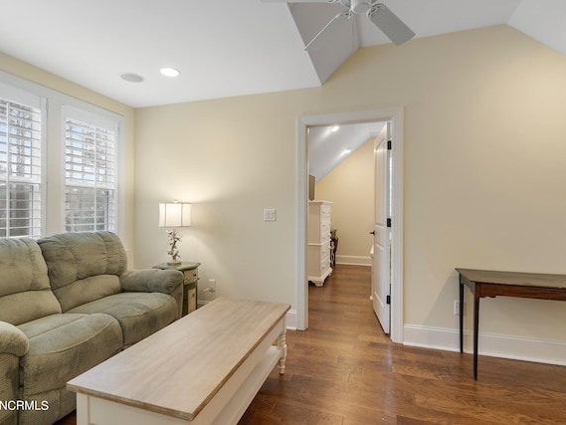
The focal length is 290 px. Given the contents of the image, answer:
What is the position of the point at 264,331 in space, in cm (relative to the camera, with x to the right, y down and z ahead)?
(-11, 69, 168)

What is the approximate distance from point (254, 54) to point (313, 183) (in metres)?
3.12

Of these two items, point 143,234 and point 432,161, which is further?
point 143,234

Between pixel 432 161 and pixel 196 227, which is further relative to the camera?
pixel 196 227

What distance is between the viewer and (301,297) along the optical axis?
2.89m

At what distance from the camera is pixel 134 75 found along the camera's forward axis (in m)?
2.65

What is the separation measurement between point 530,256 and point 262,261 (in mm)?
2323

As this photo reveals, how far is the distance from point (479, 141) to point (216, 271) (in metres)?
2.80

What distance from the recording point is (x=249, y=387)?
163 cm

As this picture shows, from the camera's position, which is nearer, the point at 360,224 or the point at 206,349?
the point at 206,349

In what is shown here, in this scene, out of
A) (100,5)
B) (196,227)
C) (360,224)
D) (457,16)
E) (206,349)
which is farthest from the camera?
(360,224)

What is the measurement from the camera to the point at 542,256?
7.70 ft

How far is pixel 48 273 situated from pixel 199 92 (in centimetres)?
213

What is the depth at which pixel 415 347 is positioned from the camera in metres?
2.56

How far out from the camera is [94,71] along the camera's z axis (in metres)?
2.56

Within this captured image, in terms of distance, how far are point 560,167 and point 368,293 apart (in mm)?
2648

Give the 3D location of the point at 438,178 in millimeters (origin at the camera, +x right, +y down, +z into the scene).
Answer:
(1353, -295, 2551)

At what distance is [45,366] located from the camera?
4.74ft

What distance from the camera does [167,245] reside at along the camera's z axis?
134 inches

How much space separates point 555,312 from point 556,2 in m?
2.23

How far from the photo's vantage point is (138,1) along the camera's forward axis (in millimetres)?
1722

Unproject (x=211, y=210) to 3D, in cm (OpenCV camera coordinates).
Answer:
(-80, -2, 321)

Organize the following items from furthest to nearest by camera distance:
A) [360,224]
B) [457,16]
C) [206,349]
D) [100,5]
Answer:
[360,224] → [457,16] → [100,5] → [206,349]
